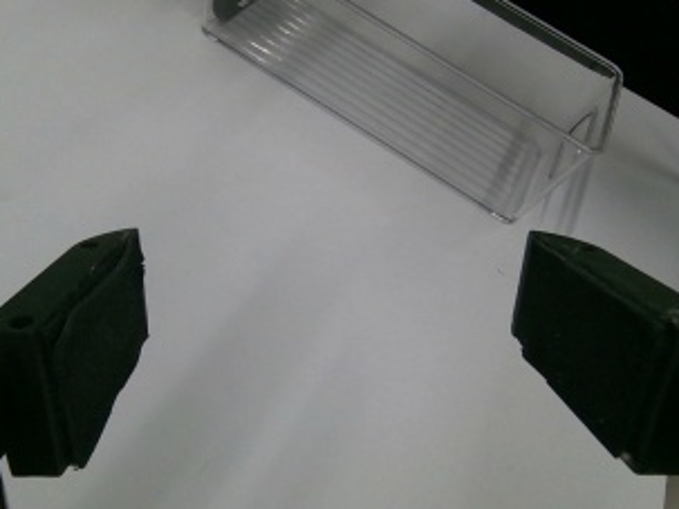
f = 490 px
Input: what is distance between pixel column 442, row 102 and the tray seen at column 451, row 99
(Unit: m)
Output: 0.010
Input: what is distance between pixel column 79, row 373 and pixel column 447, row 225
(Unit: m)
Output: 0.265
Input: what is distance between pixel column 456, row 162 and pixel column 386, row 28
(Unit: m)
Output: 0.107
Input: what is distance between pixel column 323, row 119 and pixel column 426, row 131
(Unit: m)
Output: 0.076
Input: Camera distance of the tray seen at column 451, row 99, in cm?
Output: 37.7
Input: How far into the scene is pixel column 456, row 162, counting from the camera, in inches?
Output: 13.5
